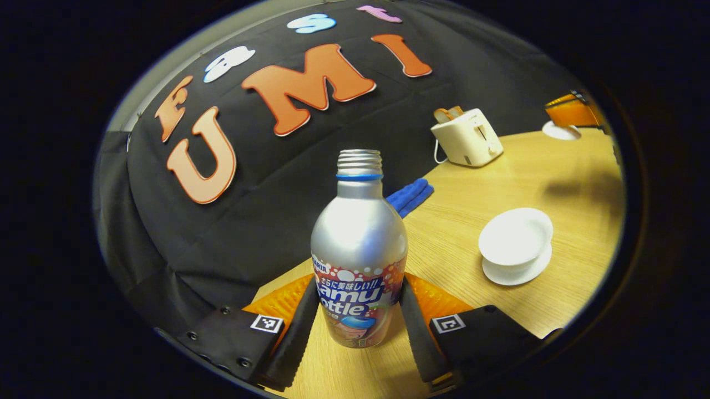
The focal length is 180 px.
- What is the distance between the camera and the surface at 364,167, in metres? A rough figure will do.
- 0.09 m
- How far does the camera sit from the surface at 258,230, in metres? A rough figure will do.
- 0.49 m
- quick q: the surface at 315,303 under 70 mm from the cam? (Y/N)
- N
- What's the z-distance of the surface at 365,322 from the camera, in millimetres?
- 96 mm
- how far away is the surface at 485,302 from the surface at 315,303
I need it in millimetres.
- 168 mm
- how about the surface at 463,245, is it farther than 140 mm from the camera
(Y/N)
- Y
